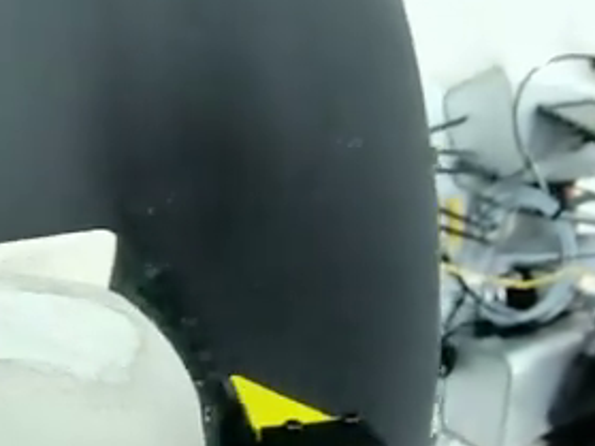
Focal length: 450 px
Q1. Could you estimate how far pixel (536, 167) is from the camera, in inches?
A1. Approximately 31.1 in.

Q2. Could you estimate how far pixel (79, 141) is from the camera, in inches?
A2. Approximately 5.2 in.

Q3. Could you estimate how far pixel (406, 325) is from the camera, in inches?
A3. Approximately 6.8 in.

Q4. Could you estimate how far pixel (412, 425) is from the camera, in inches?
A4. Approximately 6.9 in.

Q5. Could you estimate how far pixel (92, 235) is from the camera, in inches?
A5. Approximately 5.1 in.

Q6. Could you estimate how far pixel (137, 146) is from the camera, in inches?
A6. Approximately 5.5 in.

